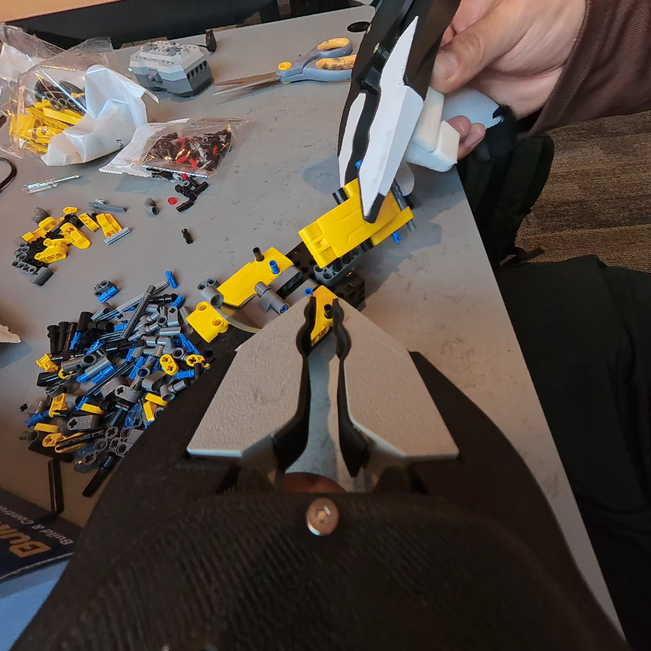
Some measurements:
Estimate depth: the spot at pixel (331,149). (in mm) 279
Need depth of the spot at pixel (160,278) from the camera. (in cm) 22.8
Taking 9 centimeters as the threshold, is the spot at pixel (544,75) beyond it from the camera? yes
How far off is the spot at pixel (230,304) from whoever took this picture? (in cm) 16.1
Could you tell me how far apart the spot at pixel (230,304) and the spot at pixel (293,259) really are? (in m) 0.054
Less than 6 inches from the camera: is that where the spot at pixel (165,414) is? yes
